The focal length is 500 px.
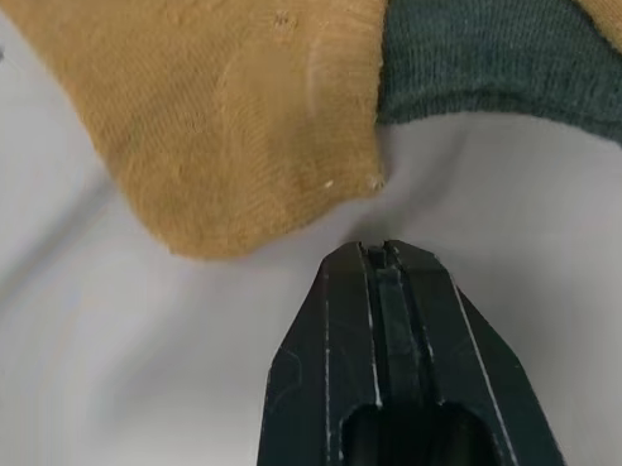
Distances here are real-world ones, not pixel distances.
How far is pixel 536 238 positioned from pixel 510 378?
0.041 meters

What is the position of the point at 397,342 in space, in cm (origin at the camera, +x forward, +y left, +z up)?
(6.6, -1.1, -1.4)

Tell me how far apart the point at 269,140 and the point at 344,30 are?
0.081 feet

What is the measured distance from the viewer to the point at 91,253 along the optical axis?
105 mm

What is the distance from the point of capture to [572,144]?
9.4 centimetres

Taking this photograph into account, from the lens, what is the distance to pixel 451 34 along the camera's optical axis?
0.305 ft

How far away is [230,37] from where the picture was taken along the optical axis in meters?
0.102

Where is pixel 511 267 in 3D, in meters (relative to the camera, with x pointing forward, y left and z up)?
(0.094, -0.038, -0.006)

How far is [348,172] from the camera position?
0.089 metres

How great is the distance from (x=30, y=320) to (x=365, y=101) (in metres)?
0.082

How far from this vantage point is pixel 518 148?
0.096m

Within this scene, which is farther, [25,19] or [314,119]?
[25,19]

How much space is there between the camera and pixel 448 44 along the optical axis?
93 mm

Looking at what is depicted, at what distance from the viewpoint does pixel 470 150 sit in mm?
97

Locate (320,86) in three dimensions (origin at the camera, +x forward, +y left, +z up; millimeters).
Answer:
(87, -2, 26)

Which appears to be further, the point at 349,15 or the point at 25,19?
the point at 25,19

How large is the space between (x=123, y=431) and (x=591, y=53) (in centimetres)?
11.4

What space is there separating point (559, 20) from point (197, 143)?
0.074 metres

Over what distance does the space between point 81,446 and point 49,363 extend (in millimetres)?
18

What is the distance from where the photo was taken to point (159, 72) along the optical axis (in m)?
0.104
